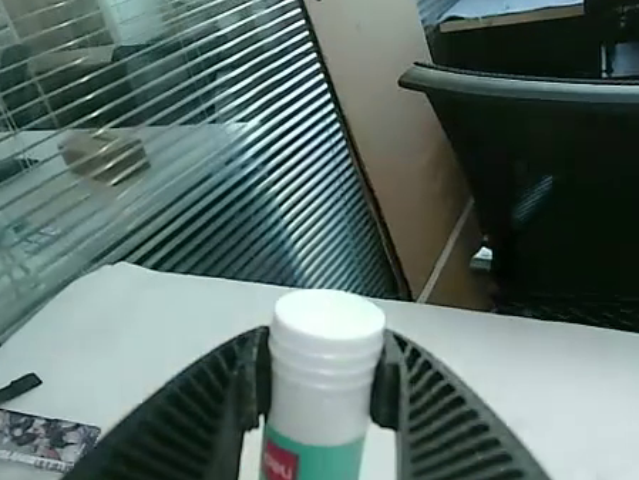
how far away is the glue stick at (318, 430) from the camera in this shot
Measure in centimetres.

13.2 cm.

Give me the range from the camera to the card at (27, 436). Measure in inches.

21.4 in.

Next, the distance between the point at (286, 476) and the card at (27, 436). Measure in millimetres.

485 mm.

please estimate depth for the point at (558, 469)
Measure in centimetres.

41.8 cm.

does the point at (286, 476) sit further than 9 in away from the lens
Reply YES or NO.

NO.

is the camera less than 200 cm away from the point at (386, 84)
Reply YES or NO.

YES.

